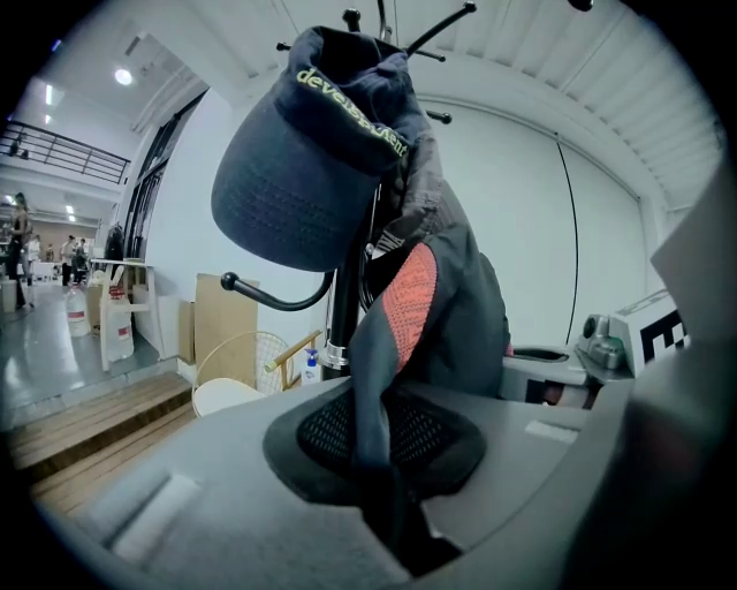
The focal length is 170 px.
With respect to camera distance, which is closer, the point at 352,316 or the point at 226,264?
the point at 352,316

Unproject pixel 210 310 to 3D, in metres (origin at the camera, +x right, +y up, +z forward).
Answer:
(-1.099, -0.126, 0.969)

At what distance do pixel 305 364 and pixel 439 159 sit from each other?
0.629 m

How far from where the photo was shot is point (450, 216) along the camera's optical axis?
0.155 meters

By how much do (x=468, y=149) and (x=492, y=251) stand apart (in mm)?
742

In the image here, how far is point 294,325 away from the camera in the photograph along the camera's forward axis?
87.1cm

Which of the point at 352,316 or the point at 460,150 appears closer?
the point at 352,316

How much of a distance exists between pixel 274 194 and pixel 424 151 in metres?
0.166

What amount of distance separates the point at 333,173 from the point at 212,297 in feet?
4.494

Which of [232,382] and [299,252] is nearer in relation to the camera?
[299,252]

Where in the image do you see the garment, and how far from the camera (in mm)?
(455, 300), 99 mm

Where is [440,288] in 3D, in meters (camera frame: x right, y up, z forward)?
(0.039, 0.002, 0.090)

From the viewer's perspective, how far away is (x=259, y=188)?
8.0 centimetres

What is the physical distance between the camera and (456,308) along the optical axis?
10.0 cm

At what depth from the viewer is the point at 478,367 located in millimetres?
100

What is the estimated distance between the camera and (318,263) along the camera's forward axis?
0.115 meters

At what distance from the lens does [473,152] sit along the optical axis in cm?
88.5

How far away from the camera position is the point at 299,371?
677 millimetres
